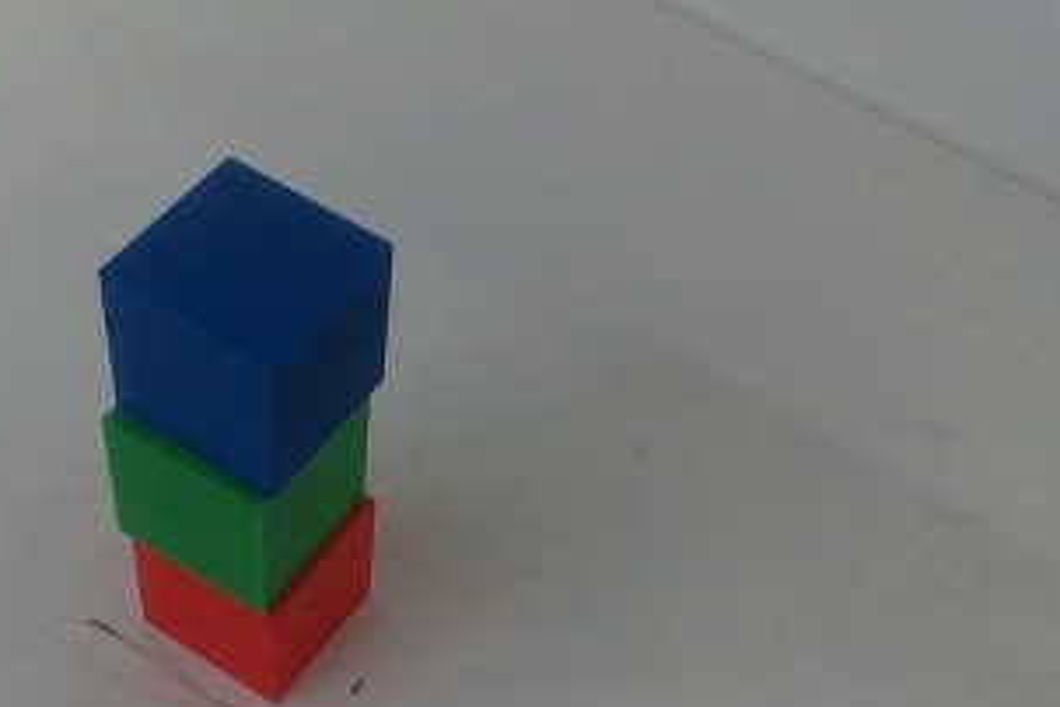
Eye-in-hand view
How much distance lies between the small matte blue cube at pixel <243, 292> and the green cube at pixel <243, 537>, point to point?
Looks like 7.5 centimeters.
Jaw opening for the small matte blue cube at pixel <243, 292>?
Approximately 7.0 centimeters.
Guess how far the small matte blue cube at pixel <243, 292> is from the lens.
Maybe 36.2 centimeters.
